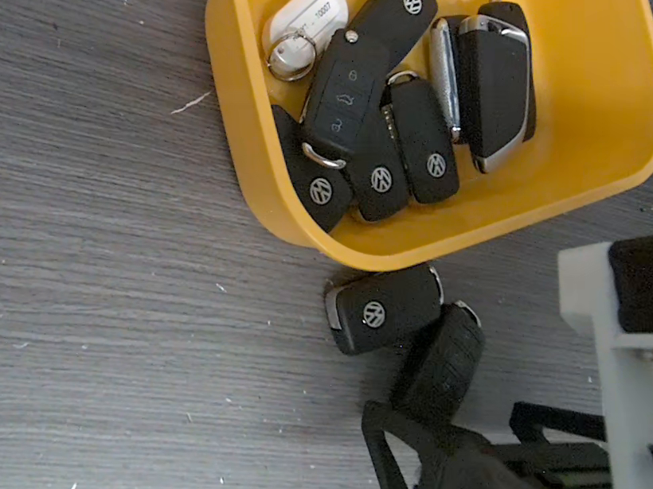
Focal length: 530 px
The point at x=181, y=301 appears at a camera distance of 0.249 m.
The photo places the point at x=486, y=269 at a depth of 0.355 m.
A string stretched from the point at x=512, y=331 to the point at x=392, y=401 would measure 0.100 m.
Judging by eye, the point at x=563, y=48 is 0.363 m from the camera.
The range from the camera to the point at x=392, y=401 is 0.300 m.
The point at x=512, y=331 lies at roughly 0.362 m from the camera.
